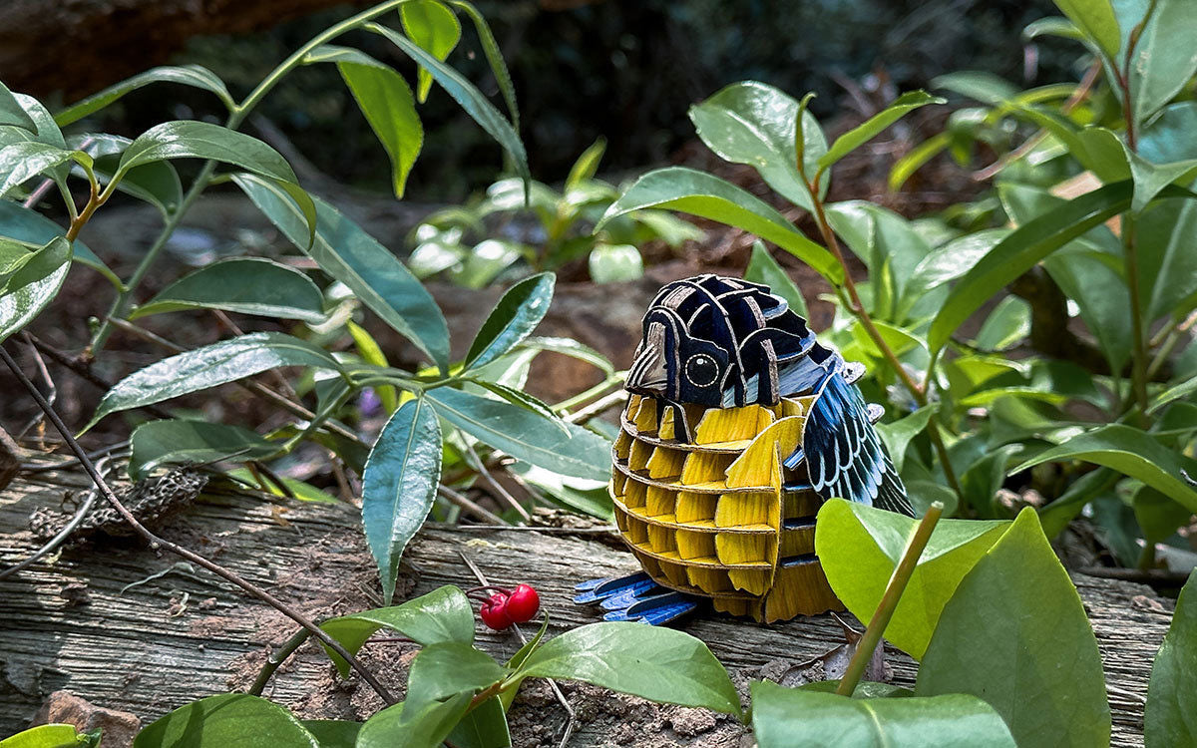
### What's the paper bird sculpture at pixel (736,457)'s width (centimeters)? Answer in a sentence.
Edge to edge, the paper bird sculpture at pixel (736,457) spans 8 centimeters.

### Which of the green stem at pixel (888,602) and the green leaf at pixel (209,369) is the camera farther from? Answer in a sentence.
Depth comparison of the green stem at pixel (888,602) and the green leaf at pixel (209,369): the farther is the green leaf.

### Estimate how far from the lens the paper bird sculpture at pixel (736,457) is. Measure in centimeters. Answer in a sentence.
Seen from the camera, the paper bird sculpture at pixel (736,457) lies at a depth of 35 centimeters.

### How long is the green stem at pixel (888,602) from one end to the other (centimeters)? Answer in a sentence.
The length of the green stem at pixel (888,602) is about 5 centimeters.

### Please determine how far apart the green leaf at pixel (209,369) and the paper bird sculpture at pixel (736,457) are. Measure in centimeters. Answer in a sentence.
The distance from the green leaf at pixel (209,369) to the paper bird sculpture at pixel (736,457) is 16 centimeters.

